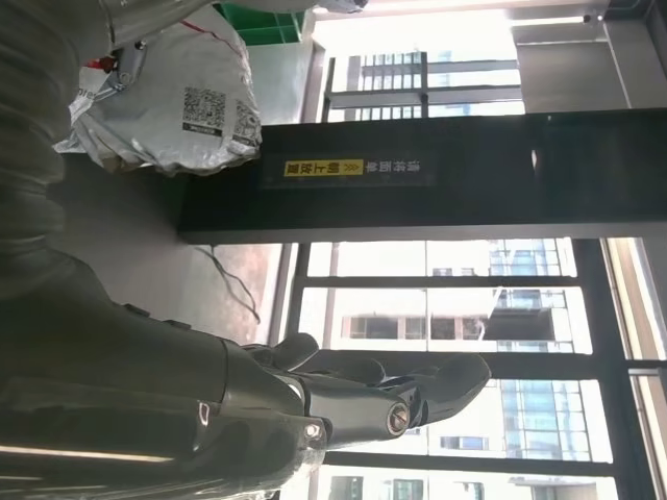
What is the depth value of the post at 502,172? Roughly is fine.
0.5 meters
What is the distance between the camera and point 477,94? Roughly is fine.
3.8 meters
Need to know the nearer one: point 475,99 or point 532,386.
point 532,386
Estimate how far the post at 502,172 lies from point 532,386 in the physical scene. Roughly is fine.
2.9 meters
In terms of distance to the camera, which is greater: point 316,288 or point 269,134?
point 316,288
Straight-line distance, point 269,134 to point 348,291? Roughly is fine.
3.3 meters
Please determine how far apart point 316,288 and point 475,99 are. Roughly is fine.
2.1 meters
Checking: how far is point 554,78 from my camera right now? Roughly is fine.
3.4 meters
